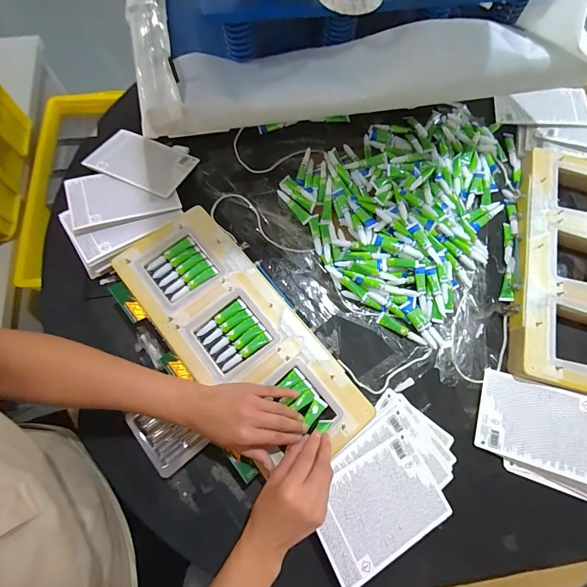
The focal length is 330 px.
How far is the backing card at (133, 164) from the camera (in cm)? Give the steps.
Edge pixels: (82, 164), (199, 161)
Actual size ~ 21.5 cm
Size in pixels = sqrt((199 - 82)**2 + (164 - 161)**2) = 117 px
Distance from the camera = focal length * actual size / size in pixels = 330 * 21.5 / 117 = 60.6 cm
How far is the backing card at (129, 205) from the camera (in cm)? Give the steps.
Edge pixels: (71, 217), (176, 193)
Actual size ~ 18.4 cm
Size in pixels = sqrt((176 - 71)**2 + (217 - 193)**2) = 108 px
Distance from the camera = focal length * actual size / size in pixels = 330 * 18.4 / 108 = 56.2 cm
